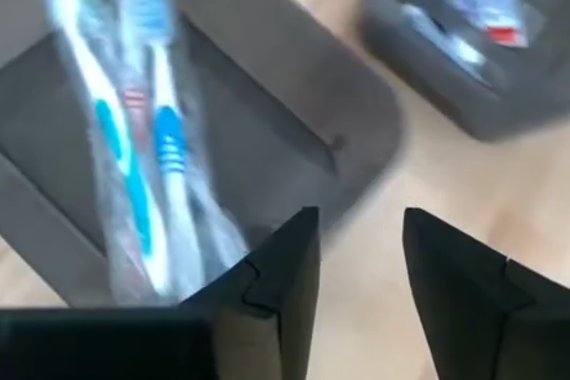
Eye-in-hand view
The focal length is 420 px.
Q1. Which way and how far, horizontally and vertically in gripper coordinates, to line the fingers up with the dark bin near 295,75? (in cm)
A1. 2.6 to the left / 2.3 up

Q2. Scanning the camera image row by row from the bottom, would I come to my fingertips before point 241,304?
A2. no

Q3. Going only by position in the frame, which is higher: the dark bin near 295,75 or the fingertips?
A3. the dark bin near 295,75

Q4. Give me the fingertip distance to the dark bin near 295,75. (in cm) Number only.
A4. 11.9

